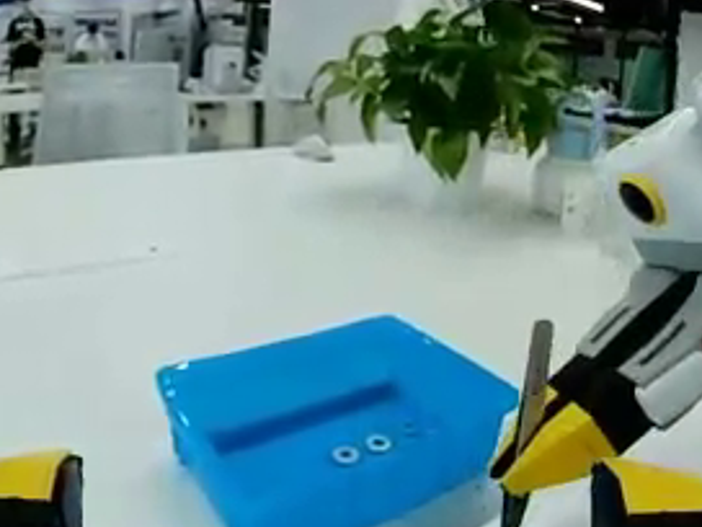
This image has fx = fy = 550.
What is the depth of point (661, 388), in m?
0.175
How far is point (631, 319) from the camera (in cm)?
22.6
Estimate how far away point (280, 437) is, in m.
0.304
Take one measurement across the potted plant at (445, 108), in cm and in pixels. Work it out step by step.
Actual span ≈ 23.2 cm
Endpoints: (418, 21), (465, 169)
Apparent span = √((465 − 418)² + (169 − 21)²) = 155 px
